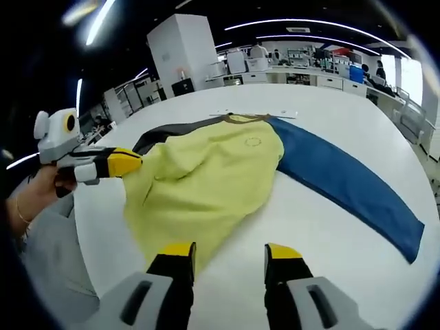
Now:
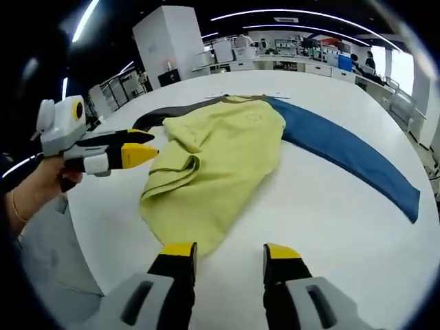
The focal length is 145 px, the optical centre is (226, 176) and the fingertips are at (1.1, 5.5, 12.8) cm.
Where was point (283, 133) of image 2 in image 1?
[279, 164]
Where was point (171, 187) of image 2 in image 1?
[160, 212]
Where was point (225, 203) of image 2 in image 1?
[208, 237]
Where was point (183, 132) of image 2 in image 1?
[177, 158]
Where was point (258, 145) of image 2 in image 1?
[250, 176]
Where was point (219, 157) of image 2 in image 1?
[209, 188]
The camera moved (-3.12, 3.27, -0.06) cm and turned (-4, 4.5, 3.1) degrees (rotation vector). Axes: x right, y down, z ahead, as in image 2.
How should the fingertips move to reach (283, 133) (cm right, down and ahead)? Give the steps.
In image 1: (279, 164)
Lens distortion: too large to triangulate
Depth ≈ 22.6 cm
Right of the camera ≈ 9.6 cm
Down from the camera ≈ -7.3 cm
From the fingertips = (right, down, depth) − fingertips = (9.6, -7.3, 22.6) − (1.1, 5.5, 12.8) = (8.5, -12.8, 9.8) cm
Between the fingers? no
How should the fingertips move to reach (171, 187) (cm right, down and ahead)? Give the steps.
In image 1: (160, 212)
Lens distortion: too large to triangulate
Depth ≈ 18.5 cm
Right of the camera ≈ -7.5 cm
Down from the camera ≈ 1.4 cm
From the fingertips = (right, down, depth) − fingertips = (-7.5, 1.4, 18.5) − (1.1, 5.5, 12.8) = (-8.6, -4.1, 5.7) cm
Between the fingers? no
